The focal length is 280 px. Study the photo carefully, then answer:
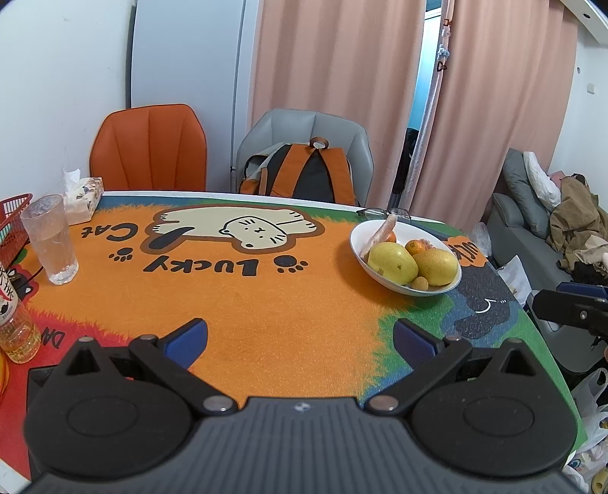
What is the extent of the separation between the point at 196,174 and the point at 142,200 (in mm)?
497

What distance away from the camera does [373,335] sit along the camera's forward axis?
349mm

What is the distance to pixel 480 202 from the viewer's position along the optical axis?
184.8cm

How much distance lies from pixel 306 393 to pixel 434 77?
178.5cm

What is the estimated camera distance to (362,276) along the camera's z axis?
0.448 meters

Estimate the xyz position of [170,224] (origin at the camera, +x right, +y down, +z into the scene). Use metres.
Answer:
(-0.250, -0.056, 0.497)

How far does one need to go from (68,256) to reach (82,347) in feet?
1.254

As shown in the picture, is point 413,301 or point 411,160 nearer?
point 413,301

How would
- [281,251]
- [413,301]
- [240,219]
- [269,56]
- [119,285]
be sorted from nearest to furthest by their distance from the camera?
1. [119,285]
2. [413,301]
3. [281,251]
4. [240,219]
5. [269,56]

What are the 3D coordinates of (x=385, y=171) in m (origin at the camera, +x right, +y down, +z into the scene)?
(0.534, -0.520, 1.685)

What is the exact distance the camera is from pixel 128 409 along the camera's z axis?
48 mm

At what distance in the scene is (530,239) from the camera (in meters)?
1.505

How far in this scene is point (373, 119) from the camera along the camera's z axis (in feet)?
4.884

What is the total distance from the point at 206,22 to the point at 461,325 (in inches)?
49.77

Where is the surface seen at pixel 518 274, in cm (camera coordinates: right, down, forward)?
(135.6, 12.7, 138.1)

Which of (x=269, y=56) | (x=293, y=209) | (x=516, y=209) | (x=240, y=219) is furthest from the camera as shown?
(x=516, y=209)

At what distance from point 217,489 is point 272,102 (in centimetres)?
166.0

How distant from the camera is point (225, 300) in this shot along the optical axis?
1.202ft

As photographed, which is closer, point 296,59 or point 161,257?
point 161,257

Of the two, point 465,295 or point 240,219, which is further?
point 240,219

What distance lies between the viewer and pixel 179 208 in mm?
550

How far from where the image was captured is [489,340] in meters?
0.354

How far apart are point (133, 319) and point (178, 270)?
0.110 meters
